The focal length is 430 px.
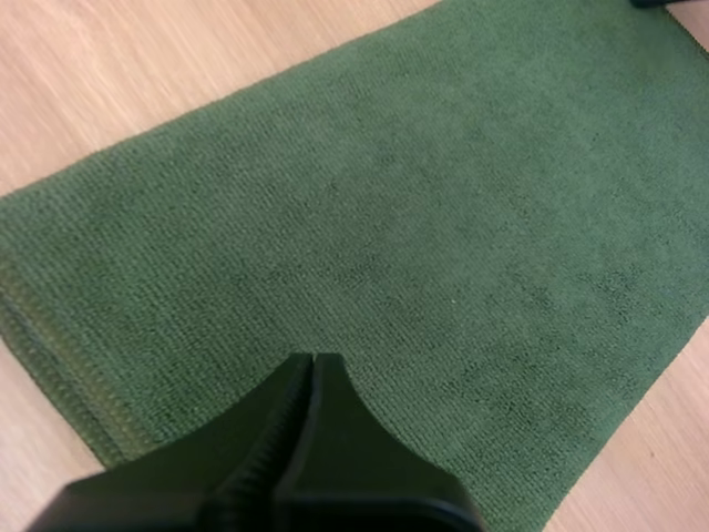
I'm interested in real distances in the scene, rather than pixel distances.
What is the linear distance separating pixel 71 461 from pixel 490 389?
149 mm

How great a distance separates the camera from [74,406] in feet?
0.431

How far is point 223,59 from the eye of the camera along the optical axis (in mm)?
174

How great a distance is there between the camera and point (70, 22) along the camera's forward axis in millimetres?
158

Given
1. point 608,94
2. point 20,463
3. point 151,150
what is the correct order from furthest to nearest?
point 608,94, point 151,150, point 20,463

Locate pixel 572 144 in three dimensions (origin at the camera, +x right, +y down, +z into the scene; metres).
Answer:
(0.109, -0.061, 0.221)

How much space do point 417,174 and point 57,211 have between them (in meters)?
0.135

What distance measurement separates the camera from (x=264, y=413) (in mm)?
82

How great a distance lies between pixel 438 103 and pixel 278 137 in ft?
0.260

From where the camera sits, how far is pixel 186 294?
14.8cm

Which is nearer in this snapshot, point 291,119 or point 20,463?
point 20,463

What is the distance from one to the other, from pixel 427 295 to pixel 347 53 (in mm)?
113

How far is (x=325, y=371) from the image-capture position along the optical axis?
0.106 meters

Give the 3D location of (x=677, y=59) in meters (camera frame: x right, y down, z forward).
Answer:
(0.195, -0.126, 0.265)

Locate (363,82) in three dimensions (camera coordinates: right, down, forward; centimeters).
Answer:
(0.1, -8.1, 19.2)

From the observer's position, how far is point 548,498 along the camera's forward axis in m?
0.175

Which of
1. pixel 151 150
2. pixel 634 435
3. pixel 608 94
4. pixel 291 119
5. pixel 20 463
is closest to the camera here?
pixel 20 463

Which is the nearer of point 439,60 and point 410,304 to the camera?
point 410,304

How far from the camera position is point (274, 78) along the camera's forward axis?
0.179 metres

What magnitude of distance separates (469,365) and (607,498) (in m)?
0.091

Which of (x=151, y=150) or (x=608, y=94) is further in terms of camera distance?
(x=608, y=94)

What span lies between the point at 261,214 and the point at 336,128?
0.166ft

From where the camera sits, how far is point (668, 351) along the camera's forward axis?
0.214 m
